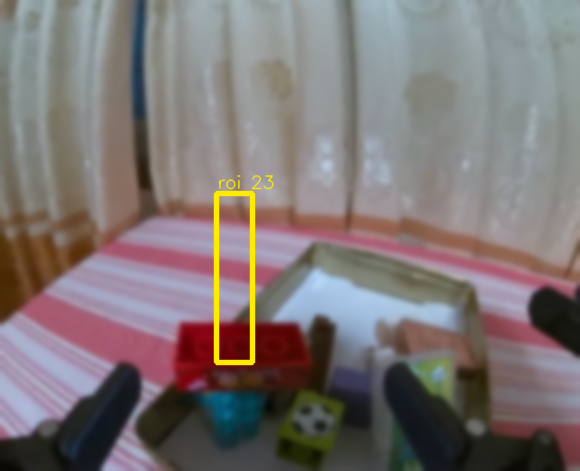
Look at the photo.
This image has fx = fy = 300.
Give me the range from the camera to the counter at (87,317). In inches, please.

The photo places the counter at (87,317) at a depth of 10.3 inches.

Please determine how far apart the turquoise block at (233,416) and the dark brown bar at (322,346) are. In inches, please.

The Euclidean distance from the turquoise block at (233,416) to the dark brown bar at (322,346) measures 4.4 inches.

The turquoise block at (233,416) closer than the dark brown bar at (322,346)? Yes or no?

Yes

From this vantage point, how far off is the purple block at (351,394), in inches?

The purple block at (351,394) sits 6.3 inches from the camera.

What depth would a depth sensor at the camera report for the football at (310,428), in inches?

The distance from the camera to the football at (310,428) is 5.5 inches.

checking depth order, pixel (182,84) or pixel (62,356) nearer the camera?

Comparing pixel (182,84) with pixel (62,356), the nearer to the camera is pixel (62,356).

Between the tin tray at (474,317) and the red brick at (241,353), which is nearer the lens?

Of the red brick at (241,353) and the tin tray at (474,317), the shallower in depth is the red brick.

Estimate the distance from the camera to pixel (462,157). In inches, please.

The camera's distance to pixel (462,157) comes out to 15.9 inches.

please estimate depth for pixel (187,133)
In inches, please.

From the lens, pixel (187,133) is about 19.1 inches away.

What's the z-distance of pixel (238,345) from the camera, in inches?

The range from the camera to pixel (238,345) is 5.2 inches.

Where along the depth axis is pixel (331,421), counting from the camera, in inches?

Pixel (331,421) appears at a camera distance of 5.7 inches.

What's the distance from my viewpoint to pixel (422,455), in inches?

The distance between the lens and pixel (422,455) is 2.4 inches.

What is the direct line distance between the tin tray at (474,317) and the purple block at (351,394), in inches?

The segment joining the tin tray at (474,317) and the purple block at (351,394) has a length of 6.4 inches.

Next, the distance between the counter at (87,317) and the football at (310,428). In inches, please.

The distance of the counter at (87,317) from the football at (310,428) is about 10.6 inches.

